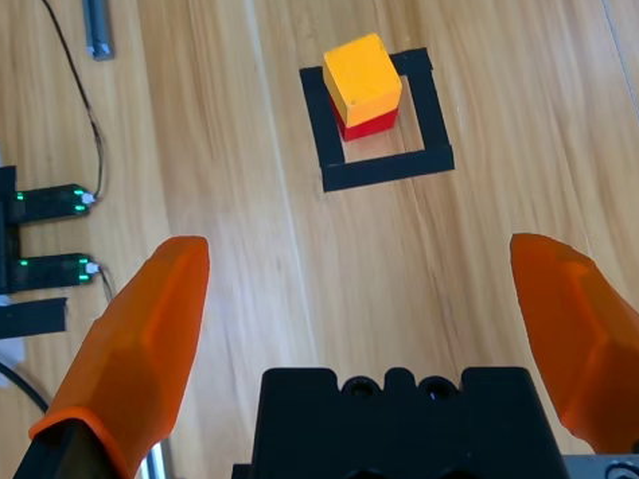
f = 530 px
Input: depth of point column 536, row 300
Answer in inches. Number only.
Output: 5.1
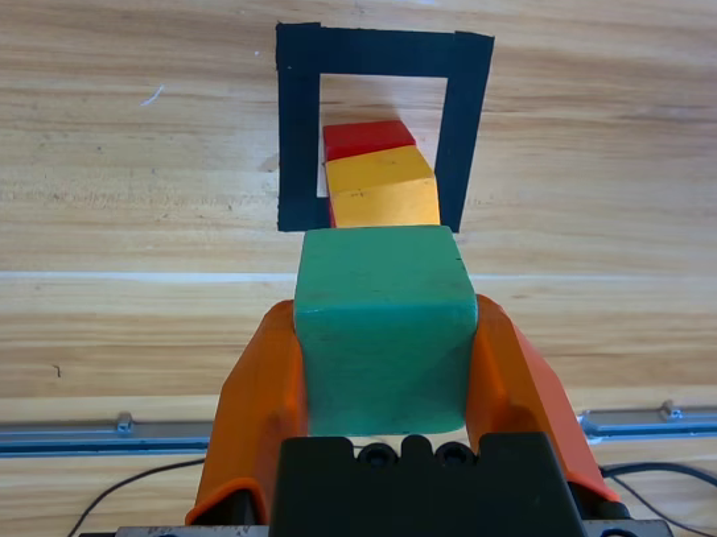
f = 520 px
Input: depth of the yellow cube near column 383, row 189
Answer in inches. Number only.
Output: 7.7
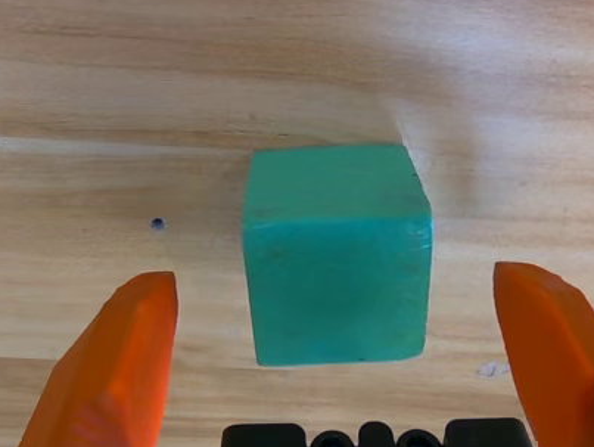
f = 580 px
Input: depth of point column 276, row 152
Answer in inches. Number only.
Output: 6.0
